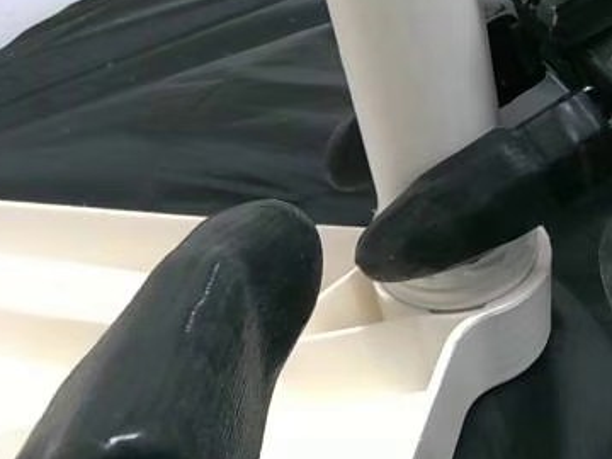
the spot at [215, 192] depth estimate (m): 0.31
the spot at [539, 220] camera range (m): 0.15
sensor-to-spot at [230, 449] distance (m): 0.07
less depth (the spot at [317, 271] vs the spot at [383, 175]): spot at [317, 271]
camera-to-spot at [466, 301] distance (m): 0.17
the spot at [539, 220] ↔ the spot at [317, 271] distance (m): 0.07
